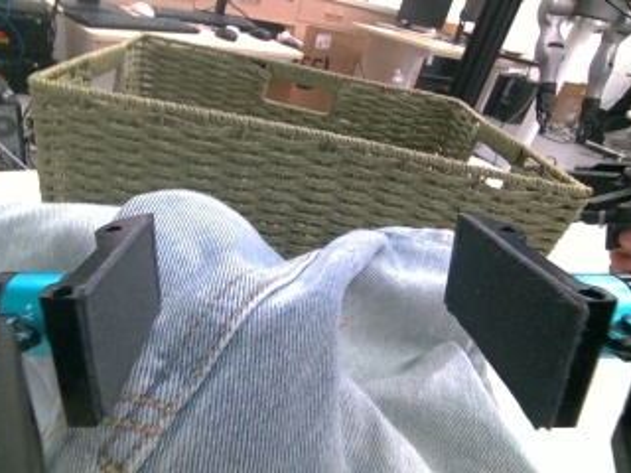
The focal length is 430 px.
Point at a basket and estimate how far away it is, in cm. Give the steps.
Pixel: (359, 166)
Endpoints: (32, 104), (572, 220)
Size in pixels = √((572 − 32)² + (220 − 104)²) = 552 px
Real size ≈ 37.6 cm
Depth = focal length × real size / size in pixels = 430 × 37.6 / 552 = 29.3 cm
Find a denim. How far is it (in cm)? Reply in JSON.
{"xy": [310, 369], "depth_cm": 10.5}
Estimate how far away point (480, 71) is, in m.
1.45
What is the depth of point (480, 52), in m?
1.42
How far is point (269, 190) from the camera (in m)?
0.30
